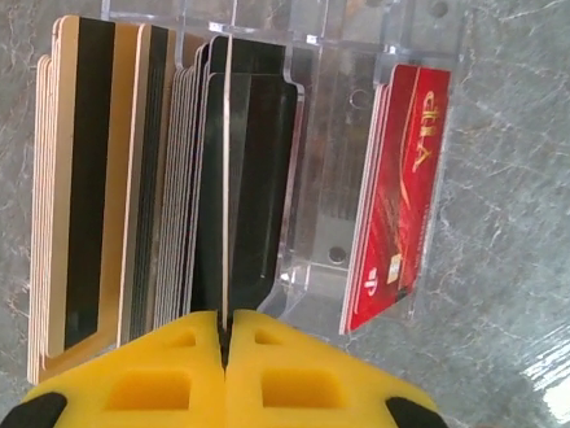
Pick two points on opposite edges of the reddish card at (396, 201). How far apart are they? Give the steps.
Physical size ≈ 9.1 cm
Opposite edges: (378, 313), (418, 67)
Apparent size = √((418 − 378)² + (313 − 67)²) = 249 px
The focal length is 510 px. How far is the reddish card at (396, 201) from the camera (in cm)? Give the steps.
Distance from the camera = focal length × physical size / apparent size = 510 × 9.1 / 249 = 18.6 cm
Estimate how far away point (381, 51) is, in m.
0.21
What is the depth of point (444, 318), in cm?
21.4
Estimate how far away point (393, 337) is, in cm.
22.2
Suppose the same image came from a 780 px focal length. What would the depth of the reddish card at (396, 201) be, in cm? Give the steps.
Distance from the camera = focal length × physical size / apparent size = 780 × 9.1 / 249 = 28.5 cm
